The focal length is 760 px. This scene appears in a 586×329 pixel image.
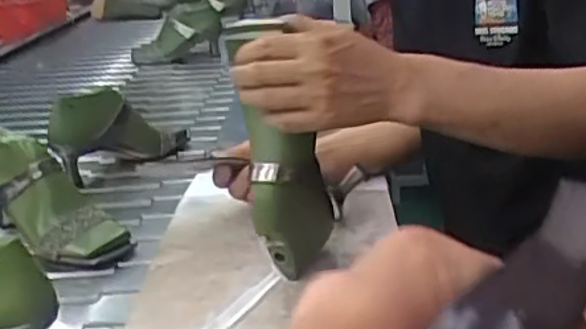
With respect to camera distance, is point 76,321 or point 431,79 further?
point 76,321

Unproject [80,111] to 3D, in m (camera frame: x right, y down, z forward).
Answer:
(-0.322, -0.081, 1.181)

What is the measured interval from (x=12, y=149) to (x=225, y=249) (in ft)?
1.114

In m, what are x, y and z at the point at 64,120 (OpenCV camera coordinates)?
(-0.346, -0.067, 1.183)

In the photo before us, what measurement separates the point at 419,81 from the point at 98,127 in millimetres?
715

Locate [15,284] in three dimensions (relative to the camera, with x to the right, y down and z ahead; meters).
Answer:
(-0.235, 0.102, 0.673)

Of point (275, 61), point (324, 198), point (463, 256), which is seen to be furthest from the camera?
point (324, 198)

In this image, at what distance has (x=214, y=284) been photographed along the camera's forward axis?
29.67 inches

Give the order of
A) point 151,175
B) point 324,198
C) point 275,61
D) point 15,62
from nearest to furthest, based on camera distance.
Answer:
point 275,61, point 324,198, point 151,175, point 15,62

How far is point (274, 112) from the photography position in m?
0.639

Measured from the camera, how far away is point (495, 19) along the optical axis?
2.820 feet

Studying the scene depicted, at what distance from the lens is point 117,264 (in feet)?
3.031

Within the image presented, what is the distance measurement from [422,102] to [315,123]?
94 millimetres

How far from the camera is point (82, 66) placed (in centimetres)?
212.3

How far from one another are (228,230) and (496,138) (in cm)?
34.0

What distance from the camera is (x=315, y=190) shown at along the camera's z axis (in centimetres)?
72.4

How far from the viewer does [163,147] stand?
1.293 m

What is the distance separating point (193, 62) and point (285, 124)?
148.6cm

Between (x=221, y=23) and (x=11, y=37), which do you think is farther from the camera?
(x=11, y=37)

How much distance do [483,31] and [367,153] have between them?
7.88 inches

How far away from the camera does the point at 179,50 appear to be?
211.3 cm

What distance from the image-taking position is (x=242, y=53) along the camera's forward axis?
2.170 feet

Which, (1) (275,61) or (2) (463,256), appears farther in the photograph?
(1) (275,61)
